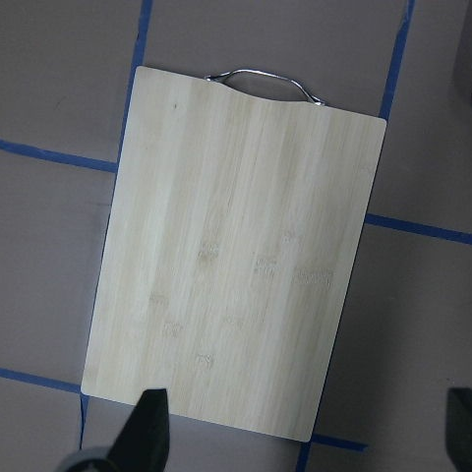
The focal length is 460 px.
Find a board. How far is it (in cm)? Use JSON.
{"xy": [242, 191], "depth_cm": 43.9}
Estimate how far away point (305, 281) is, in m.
0.448
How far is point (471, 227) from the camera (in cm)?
44.6
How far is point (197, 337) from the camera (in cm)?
45.7
